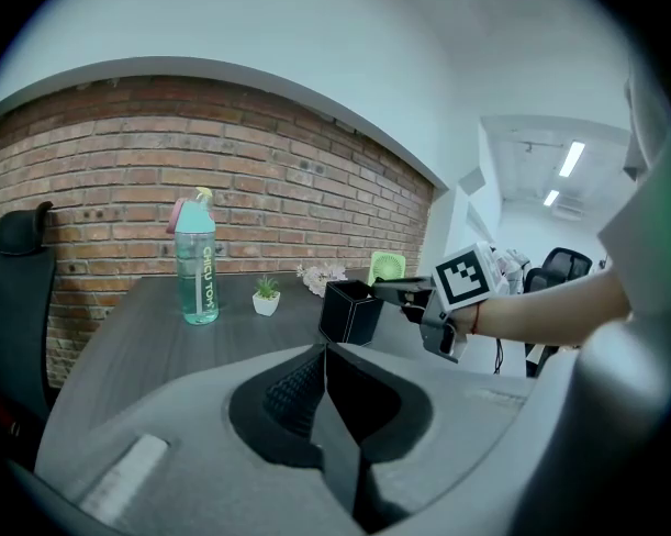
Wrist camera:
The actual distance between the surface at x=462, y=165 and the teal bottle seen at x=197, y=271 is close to 161.0 centimetres.
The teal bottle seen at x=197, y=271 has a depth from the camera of 25.4 centimetres.
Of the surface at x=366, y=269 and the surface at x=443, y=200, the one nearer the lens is the surface at x=366, y=269.
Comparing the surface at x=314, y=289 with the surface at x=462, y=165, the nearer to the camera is the surface at x=314, y=289.
